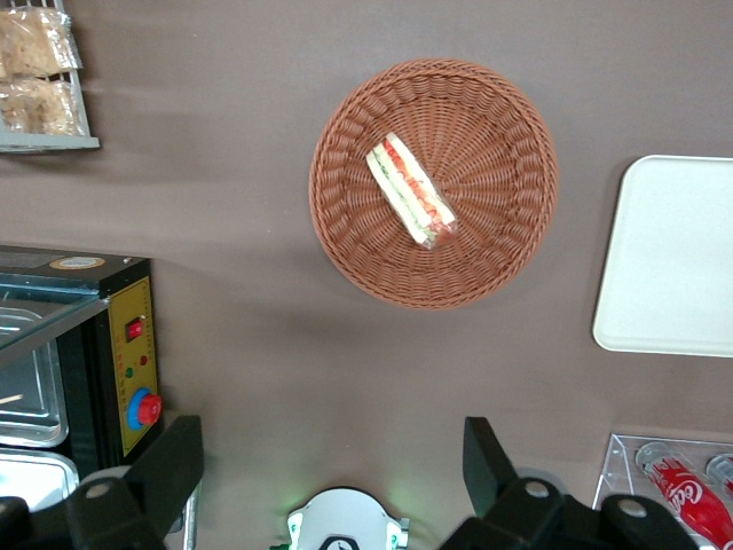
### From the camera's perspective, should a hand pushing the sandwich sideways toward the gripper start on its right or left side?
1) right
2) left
1

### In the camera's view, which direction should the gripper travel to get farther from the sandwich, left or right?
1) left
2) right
1

